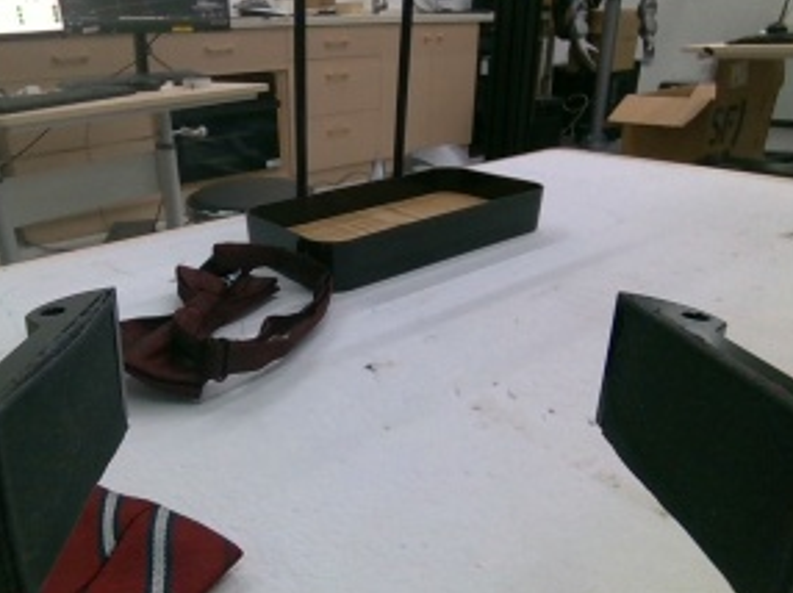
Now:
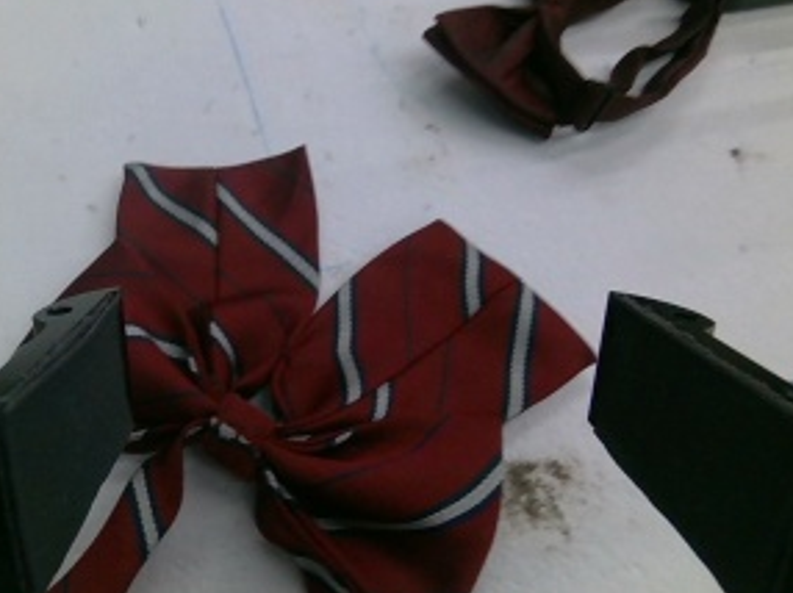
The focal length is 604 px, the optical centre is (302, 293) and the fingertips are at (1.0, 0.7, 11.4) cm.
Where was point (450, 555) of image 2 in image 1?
out of view
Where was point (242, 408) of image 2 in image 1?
out of view
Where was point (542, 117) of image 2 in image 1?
[185, 380]
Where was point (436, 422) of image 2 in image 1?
out of view
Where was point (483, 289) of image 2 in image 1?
[118, 525]
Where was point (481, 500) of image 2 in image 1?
out of view
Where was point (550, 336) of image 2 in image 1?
[189, 544]
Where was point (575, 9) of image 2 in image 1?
[215, 308]
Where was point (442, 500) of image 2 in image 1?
out of view
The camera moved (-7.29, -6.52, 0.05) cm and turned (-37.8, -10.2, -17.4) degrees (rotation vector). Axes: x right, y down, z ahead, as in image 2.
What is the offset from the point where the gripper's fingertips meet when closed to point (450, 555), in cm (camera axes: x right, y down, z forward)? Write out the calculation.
Same point in image 1: out of view, so can't triangulate
Depth ≈ 14.0 cm
Right of the camera = (x - centre x) * depth / focal length = (450 - 302) * 14.0 / 604 = 3.4 cm
Down from the camera = (y - centre y) * depth / focal length = (555 - 293) * 14.0 / 604 = 6.1 cm
From the fingertips = (right, down, depth) - fingertips = (3.4, 6.1, 14.0) - (1.0, 0.7, 11.4) = (2.4, 5.4, 2.6) cm
Is that point where the fingertips would close? no
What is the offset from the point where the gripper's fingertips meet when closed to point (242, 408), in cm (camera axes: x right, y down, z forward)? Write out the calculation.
Same point in image 1: out of view, so can't triangulate
Depth ≈ 15.2 cm
Right of the camera = (x - centre x) * depth / focal length = (242 - 302) * 15.2 / 604 = -1.5 cm
Down from the camera = (y - centre y) * depth / focal length = (408 - 293) * 15.2 / 604 = 2.9 cm
From the fingertips = (right, down, depth) - fingertips = (-1.5, 2.9, 15.2) - (1.0, 0.7, 11.4) = (-2.5, 2.2, 3.8) cm
Is that point where the fingertips would close? no
